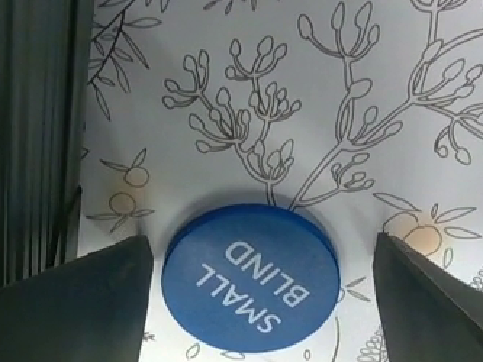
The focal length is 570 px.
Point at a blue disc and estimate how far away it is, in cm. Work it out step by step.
Location: (250, 275)
Edge pixels: (163, 278), (338, 278)
Size in the image = 338 - 163 = 175 px
Real size ~ 4.7 cm
Distance = focal length * real size / size in the image = 570 * 4.7 / 175 = 15.3 cm
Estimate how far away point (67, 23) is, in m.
0.10
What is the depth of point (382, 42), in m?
0.13
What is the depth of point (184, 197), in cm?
14.6
